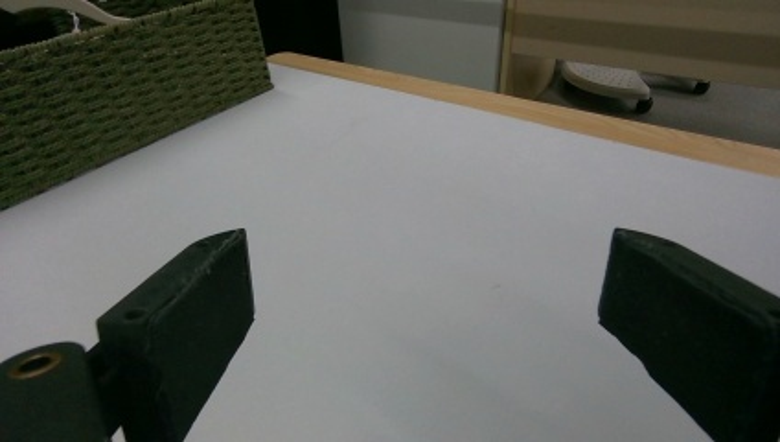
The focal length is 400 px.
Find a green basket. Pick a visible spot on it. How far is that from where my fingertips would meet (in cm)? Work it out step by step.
Where the fingertips would meet: pixel (420, 244), depth ≈ 11.2 cm
Green basket: pixel (107, 87), depth ≈ 39.7 cm
Forward = object depth − fingertip depth = 39.7 − 11.2 = 28.5 cm
Right of the fingertips ≈ -29.0 cm
Down from the fingertips ≈ -14.0 cm
Distance = √(forward² + right² + down²) = √(28.5² + (-29.0)² + (-14.0)²) = 43.0 cm
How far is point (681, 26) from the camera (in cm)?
110.0
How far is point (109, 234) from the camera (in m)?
0.325
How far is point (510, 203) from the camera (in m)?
0.316
